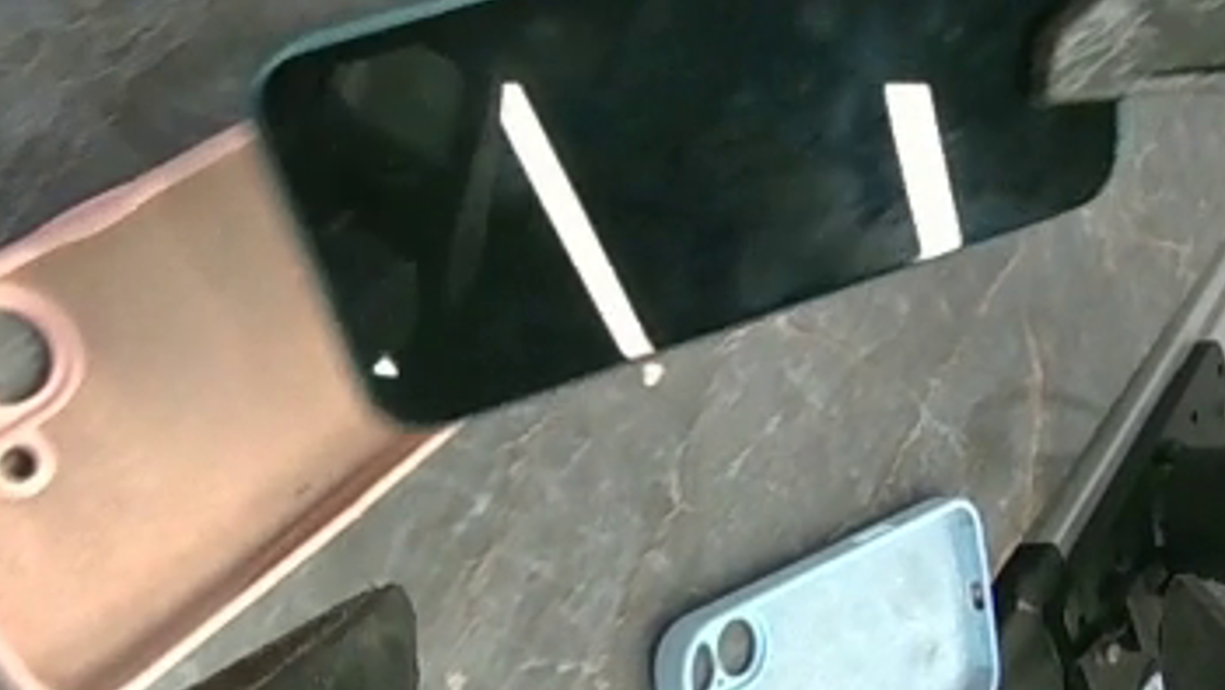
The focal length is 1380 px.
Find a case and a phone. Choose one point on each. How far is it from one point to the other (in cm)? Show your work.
Case: at (113, 453), depth ~ 25.1 cm
Phone: at (698, 124), depth ~ 21.9 cm
Gap in the image plane ~ 12.2 cm
Depth gap = 25.1 - 21.9 = 3.2 cm
Distance = sqrt(gap in the image plane**2 + depth gap**2) = sqrt(12.2**2 + 3.2**2) = 12.6 cm
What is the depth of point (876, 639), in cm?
43.2
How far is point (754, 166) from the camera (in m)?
0.226
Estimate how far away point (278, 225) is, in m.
0.279
